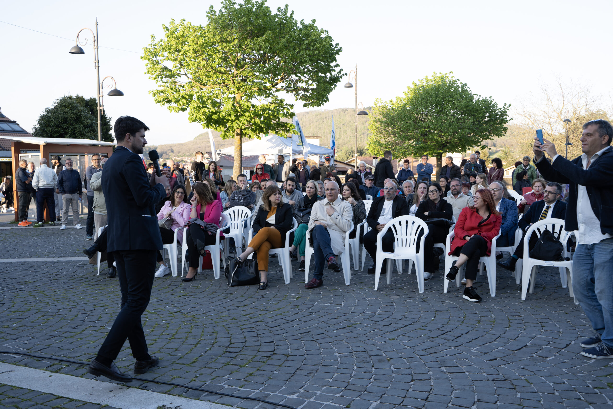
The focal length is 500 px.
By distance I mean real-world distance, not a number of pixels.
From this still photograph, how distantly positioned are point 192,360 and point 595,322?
3394mm

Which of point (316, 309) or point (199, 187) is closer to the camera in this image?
point (316, 309)

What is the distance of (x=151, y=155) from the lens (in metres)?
3.88

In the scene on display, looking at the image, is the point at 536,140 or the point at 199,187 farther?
the point at 199,187

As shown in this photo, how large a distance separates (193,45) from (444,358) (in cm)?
2147

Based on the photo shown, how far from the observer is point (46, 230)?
44.0 ft

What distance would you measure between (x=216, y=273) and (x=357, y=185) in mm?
3547

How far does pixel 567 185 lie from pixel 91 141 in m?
14.6

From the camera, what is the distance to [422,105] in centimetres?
4466

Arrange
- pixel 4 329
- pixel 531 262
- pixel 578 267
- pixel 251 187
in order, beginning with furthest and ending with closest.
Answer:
pixel 251 187, pixel 531 262, pixel 4 329, pixel 578 267

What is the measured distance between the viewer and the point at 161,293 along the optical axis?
6480 mm

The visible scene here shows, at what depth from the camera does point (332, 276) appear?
24.7 feet

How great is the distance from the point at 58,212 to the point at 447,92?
36394 millimetres

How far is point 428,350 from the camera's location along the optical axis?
4.33m

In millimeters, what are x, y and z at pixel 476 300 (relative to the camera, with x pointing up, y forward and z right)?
(-1147, 5941, 2037)

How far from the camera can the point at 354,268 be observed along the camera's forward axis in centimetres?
819

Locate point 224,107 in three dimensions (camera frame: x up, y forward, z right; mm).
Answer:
(4445, 22859, -3778)

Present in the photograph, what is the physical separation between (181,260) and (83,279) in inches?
57.2

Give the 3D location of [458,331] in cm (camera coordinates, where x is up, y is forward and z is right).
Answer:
(-124, 487, 149)

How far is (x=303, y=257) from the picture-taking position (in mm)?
8750

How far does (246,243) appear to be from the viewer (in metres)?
9.38

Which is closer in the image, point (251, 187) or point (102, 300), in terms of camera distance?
point (102, 300)

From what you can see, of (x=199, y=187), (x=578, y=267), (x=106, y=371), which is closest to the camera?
(x=106, y=371)
